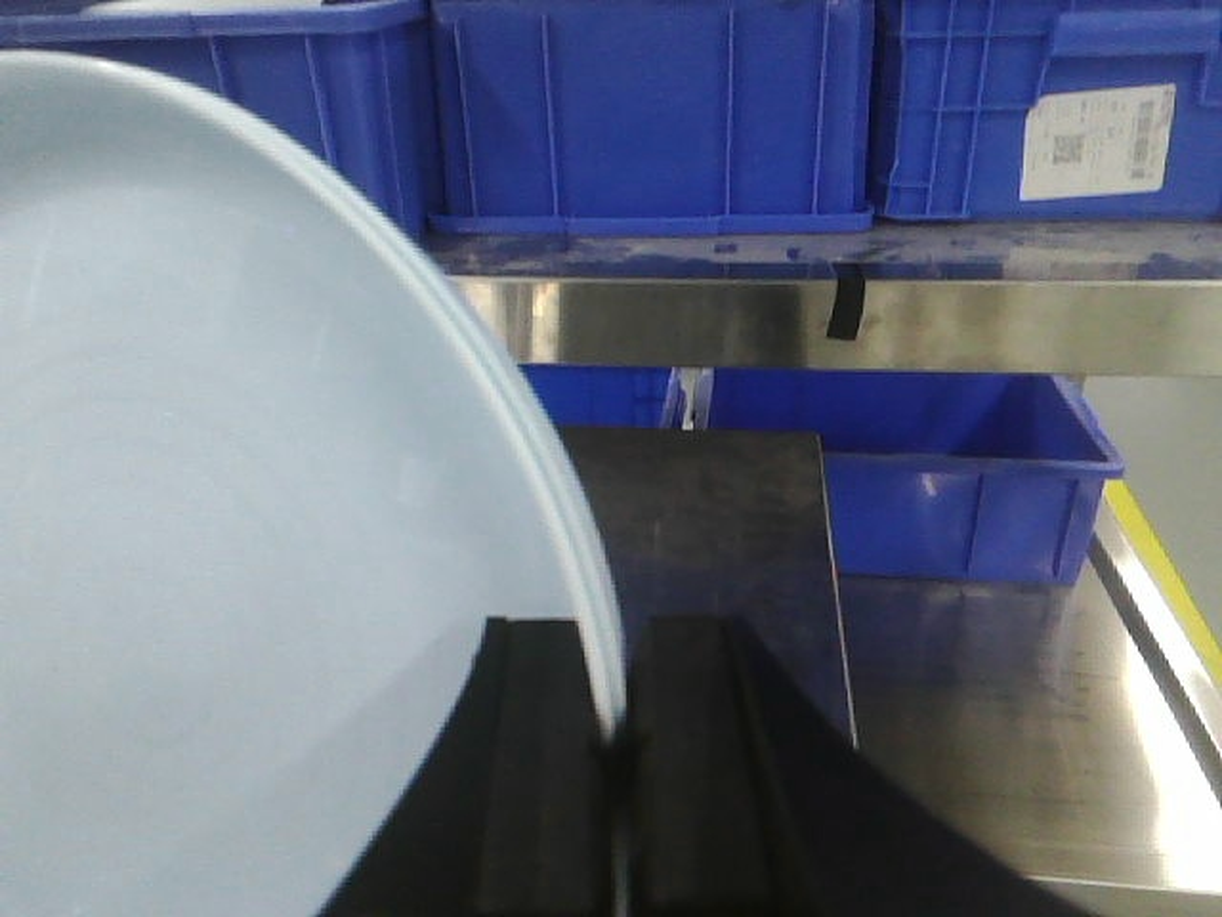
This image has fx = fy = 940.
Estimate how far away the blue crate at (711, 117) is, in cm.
71.1
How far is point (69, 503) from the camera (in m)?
0.154
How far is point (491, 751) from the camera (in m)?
0.090
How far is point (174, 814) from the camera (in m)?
0.153
